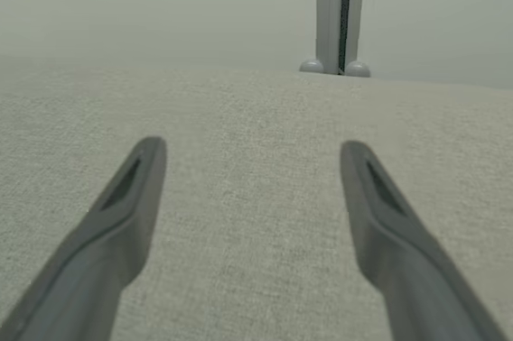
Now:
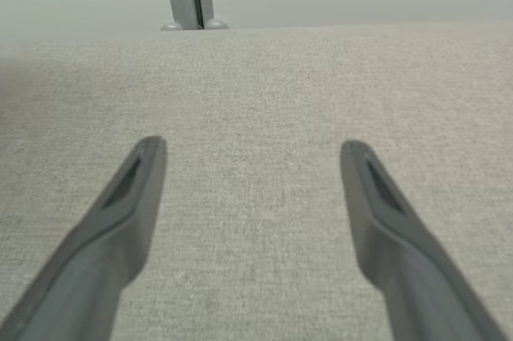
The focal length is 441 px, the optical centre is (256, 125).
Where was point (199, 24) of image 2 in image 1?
[339, 65]
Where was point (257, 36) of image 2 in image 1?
[442, 96]
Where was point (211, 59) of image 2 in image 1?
[401, 117]
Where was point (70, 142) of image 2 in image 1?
[277, 194]
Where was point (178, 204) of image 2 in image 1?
hidden
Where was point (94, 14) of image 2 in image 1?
[239, 43]
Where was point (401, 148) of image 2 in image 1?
out of view
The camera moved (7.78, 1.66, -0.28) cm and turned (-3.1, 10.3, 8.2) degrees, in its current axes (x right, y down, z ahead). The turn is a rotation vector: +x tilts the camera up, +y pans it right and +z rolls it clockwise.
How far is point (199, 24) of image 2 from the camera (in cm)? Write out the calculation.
Same point in image 1: (339, 65)
Lens distortion: small
Corrected for the turn = (339, 65) rotated by (3.1, -10.3, -8.2) degrees = (248, 36)
Parallax in x = 248 - 199 = 49 px
Pixels from centre = 248 - 256 = -8 px
Depth = (focal length · move right - pixels from centre · move ahead) / parallax = (441 · 7.78 - (-8) · (-0.28)) / 49 = (3430.98 - 2.24) / 49 = 3428.74 / 49 = 70.0 cm
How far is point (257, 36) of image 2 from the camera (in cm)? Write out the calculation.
Same point in image 1: (442, 96)
Lens distortion: small
Corrected for the turn = (442, 96) rotated by (3.1, -10.3, -8.2) degrees = (348, 55)
Parallax in x = 348 - 257 = 91 px
Pixels from centre = 348 - 256 = 92 px
Depth = (focal length · move right - pixels from centre · move ahead) / parallax = (441 · 7.78 - 92 · (-0.28)) / 91 = (3430.98 - (-25.76)) / 91 = 3456.74 / 91 = 38.0 cm
